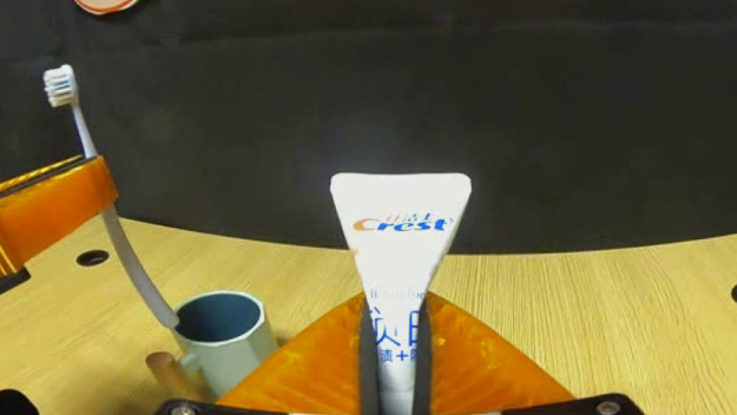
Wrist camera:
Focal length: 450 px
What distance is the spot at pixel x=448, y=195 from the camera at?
roughly 17.4 cm

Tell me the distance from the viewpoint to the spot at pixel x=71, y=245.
roughly 61.0 cm

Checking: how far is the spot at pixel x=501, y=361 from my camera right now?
roughly 10.7 cm

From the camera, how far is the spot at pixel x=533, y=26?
roughly 33.6 cm

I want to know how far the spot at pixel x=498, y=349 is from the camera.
roughly 11.4 cm

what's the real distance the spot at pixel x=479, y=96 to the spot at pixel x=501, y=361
roughly 33.5 cm

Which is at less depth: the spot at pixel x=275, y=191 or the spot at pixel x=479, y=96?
the spot at pixel x=479, y=96

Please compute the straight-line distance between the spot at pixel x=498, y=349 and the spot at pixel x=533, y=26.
roughly 33.0 cm

